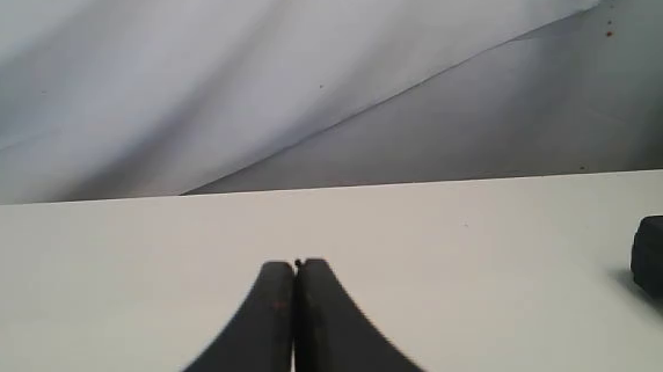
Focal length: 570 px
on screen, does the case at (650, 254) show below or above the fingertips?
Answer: Above.
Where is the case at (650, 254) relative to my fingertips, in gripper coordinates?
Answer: 28.7 cm right; 15.2 cm down; 30.9 cm forward.
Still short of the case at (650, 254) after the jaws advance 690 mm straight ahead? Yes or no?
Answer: No.
